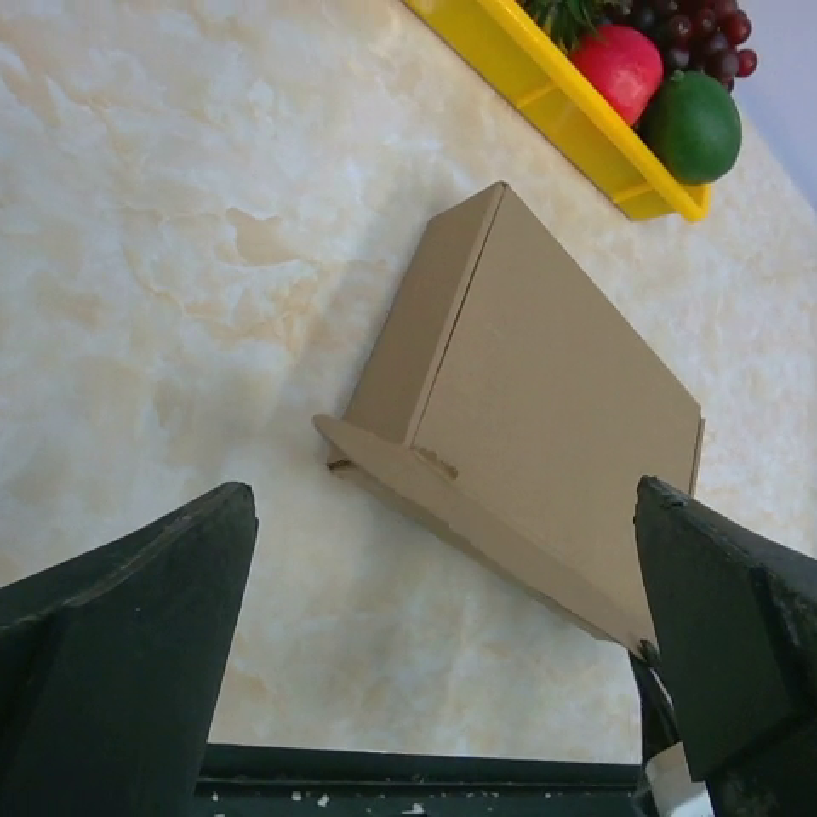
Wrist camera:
If the photo were flipped horizontally, which side would the green fruit at pixel 691,128 be on, left or right? -> Left.
Which way should the green fruit at pixel 691,128 slide to get closer to the centre of the photo, right or left? -> Left.
